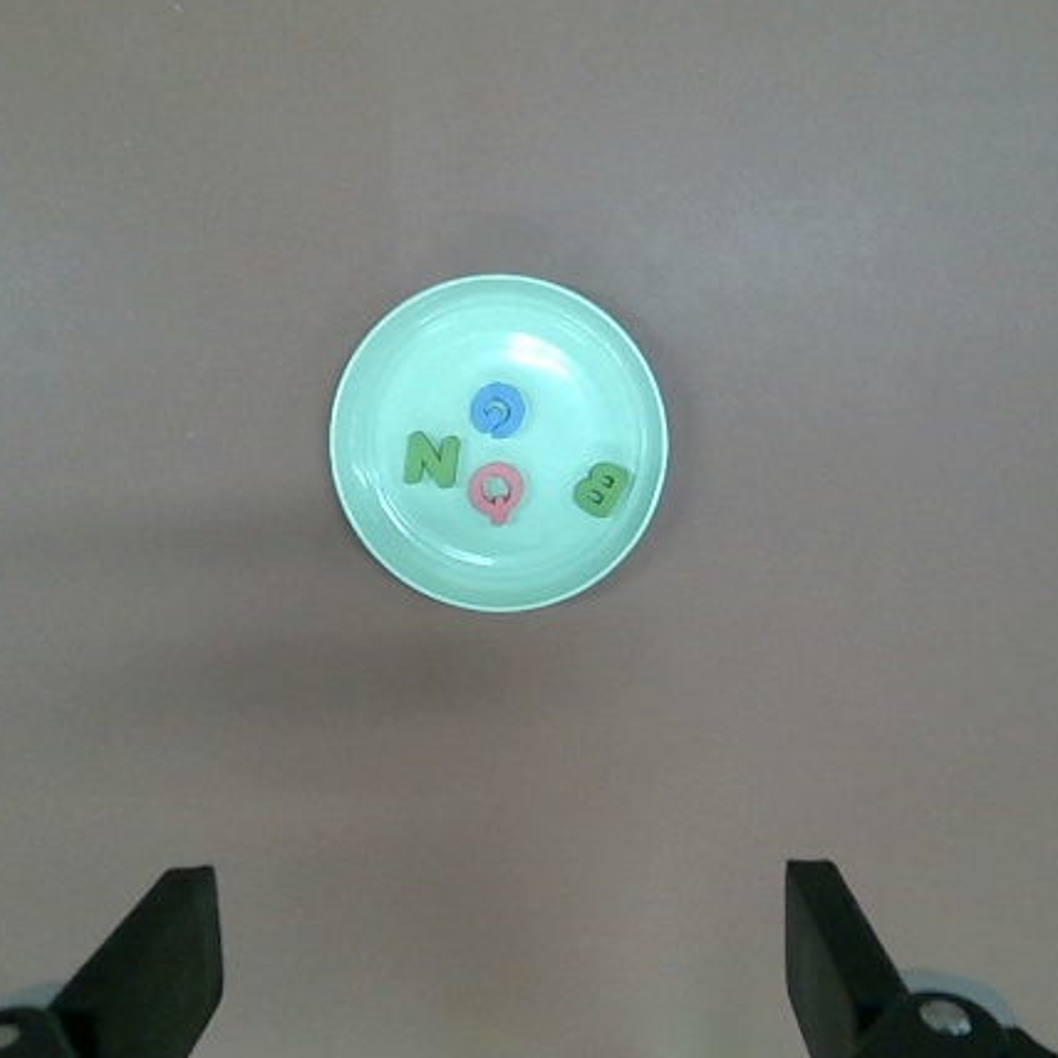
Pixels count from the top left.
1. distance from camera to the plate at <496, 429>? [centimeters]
58.1 cm
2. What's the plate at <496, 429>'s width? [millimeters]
198 mm
